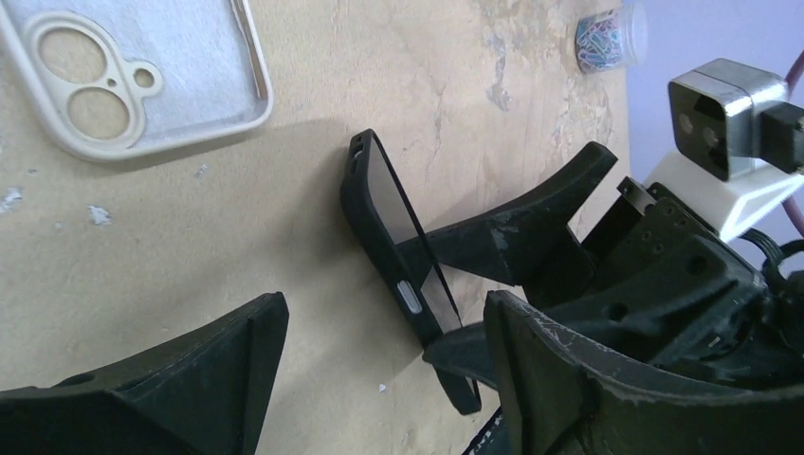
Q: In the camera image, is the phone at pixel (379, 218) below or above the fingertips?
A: In the camera image, the phone at pixel (379, 218) is above the fingertips.
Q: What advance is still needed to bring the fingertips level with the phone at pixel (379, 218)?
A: That'd be 4.0 cm.
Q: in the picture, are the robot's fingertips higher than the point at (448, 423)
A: Yes.
